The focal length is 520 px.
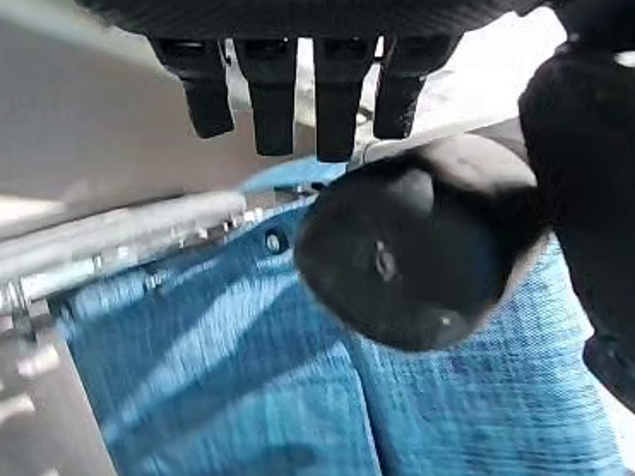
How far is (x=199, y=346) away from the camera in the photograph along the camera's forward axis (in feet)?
1.259

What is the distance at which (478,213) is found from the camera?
77 millimetres

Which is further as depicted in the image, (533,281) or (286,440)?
(286,440)

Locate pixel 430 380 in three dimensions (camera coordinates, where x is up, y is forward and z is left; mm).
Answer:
(-68, 253, -54)

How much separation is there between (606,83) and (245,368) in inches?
12.73

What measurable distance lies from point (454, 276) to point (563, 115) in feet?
0.096

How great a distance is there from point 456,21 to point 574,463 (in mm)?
205

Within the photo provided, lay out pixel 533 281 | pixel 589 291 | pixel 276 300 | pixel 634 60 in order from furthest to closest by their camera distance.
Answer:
pixel 276 300 → pixel 533 281 → pixel 589 291 → pixel 634 60

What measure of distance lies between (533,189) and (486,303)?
19 millimetres

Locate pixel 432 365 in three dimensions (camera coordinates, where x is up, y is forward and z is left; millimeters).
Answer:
(-60, 250, -55)

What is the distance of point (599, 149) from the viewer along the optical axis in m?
0.061

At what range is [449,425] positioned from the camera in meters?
0.251

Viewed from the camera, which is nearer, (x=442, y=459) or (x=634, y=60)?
(x=634, y=60)

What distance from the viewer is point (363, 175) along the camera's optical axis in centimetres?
8.8

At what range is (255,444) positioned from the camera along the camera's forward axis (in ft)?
1.169

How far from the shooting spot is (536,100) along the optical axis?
0.067 meters

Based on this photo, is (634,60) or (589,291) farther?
(589,291)

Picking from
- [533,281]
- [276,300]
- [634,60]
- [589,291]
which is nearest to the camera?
[634,60]

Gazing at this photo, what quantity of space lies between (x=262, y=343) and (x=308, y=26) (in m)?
0.281

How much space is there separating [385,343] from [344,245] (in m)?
0.019

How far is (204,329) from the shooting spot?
0.378 metres

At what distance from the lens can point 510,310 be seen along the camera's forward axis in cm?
21.8

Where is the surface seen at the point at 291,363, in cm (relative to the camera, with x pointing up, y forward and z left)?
(-7.6, 32.1, 1.6)
